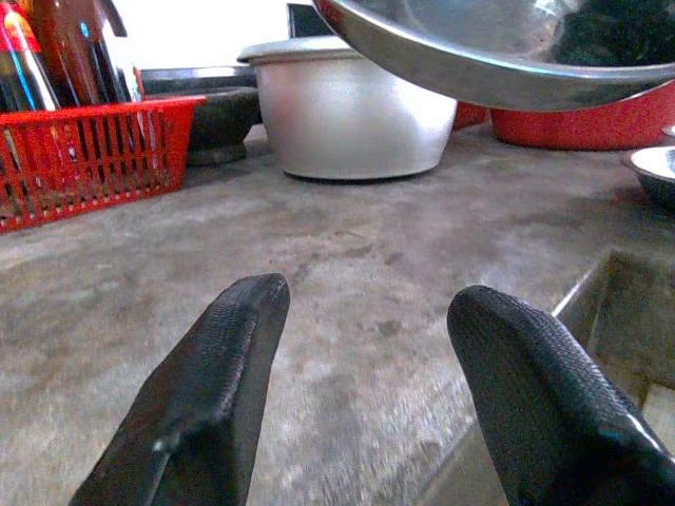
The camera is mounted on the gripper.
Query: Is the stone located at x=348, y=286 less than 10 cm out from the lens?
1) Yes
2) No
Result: 2
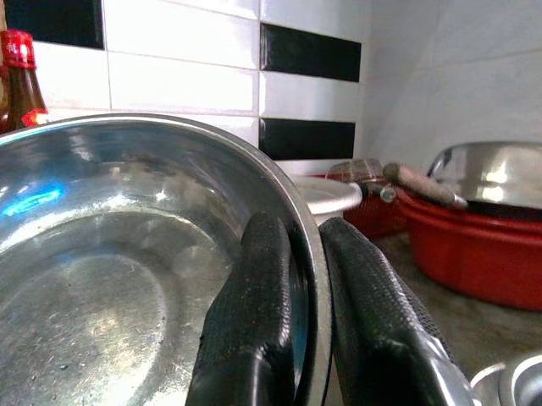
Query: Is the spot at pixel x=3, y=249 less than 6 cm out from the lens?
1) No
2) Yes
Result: 1
